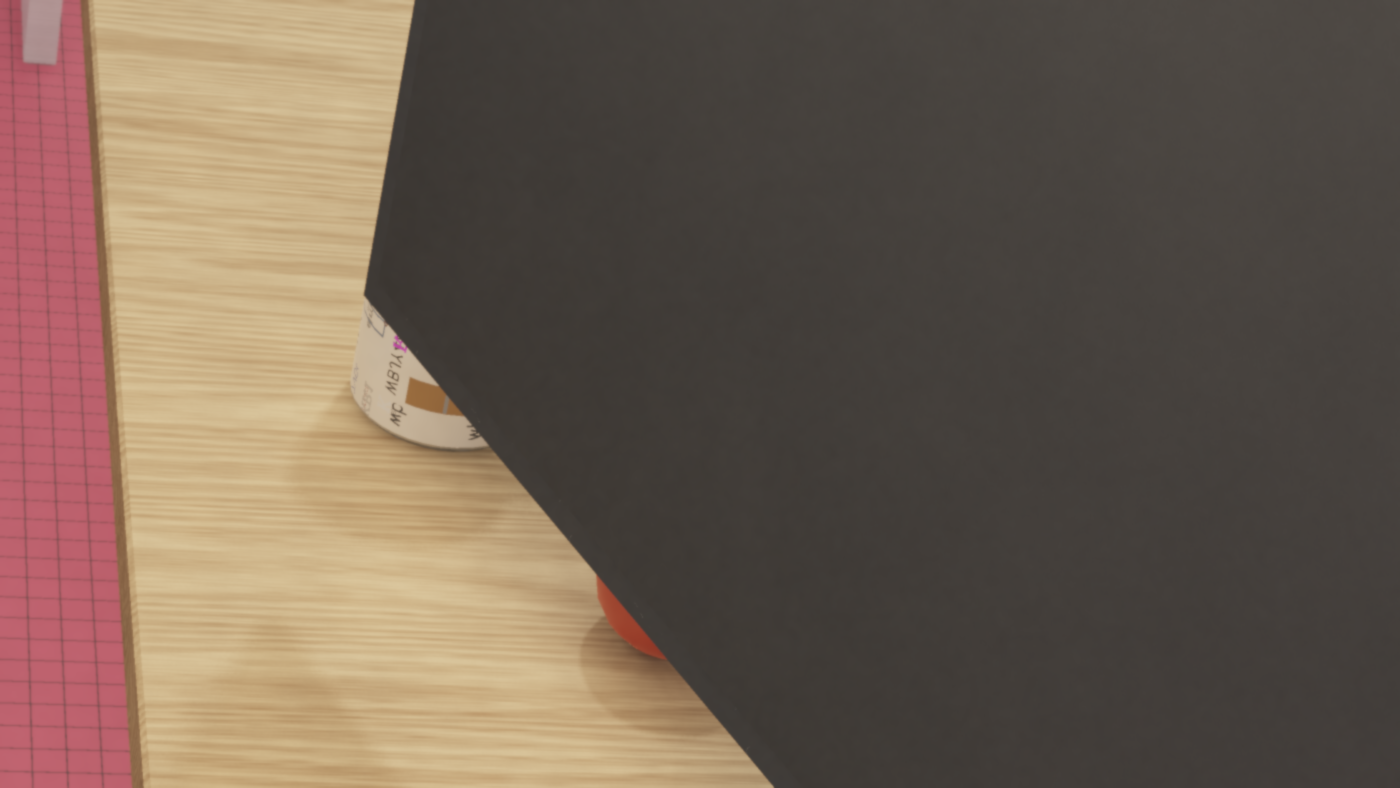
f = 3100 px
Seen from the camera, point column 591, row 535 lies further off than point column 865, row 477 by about 13.2 cm.
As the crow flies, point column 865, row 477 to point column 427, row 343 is 25.4 cm.
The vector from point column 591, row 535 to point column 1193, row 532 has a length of 29.0 cm.
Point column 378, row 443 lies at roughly 121.7 cm from the camera.
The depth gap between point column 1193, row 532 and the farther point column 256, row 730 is 30.4 cm.
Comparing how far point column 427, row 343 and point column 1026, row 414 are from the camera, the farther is point column 427, row 343.
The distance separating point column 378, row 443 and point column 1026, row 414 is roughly 46.1 cm.
